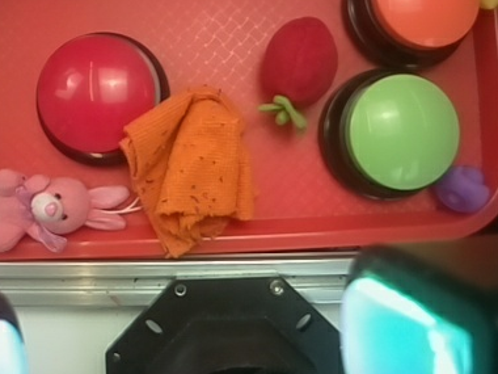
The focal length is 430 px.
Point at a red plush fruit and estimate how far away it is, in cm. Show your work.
Pixel: (299, 62)
Edges: (280, 124), (315, 17)
Apparent span = sqrt((315 - 280)**2 + (124 - 17)**2) = 113 px
Physical span ~ 6.6 cm
Distance = focal length * physical span / apparent span = 430 * 6.6 / 113 = 25.1 cm
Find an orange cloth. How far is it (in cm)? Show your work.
Pixel: (191, 167)
Edges: (164, 101), (221, 231)
Apparent span = sqrt((221 - 164)**2 + (231 - 101)**2) = 142 px
Physical span ~ 8.6 cm
Distance = focal length * physical span / apparent span = 430 * 8.6 / 142 = 26.0 cm
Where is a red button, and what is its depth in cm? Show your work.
Pixel: (97, 92)
Edges: (56, 146), (134, 40)
Apparent span = sqrt((134 - 56)**2 + (146 - 40)**2) = 132 px
Physical span ~ 8.0 cm
Distance = focal length * physical span / apparent span = 430 * 8.0 / 132 = 26.1 cm
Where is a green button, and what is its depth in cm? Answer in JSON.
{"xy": [402, 131], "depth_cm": 25.2}
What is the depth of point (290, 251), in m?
0.28
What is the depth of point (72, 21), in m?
0.29
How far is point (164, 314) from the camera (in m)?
0.26
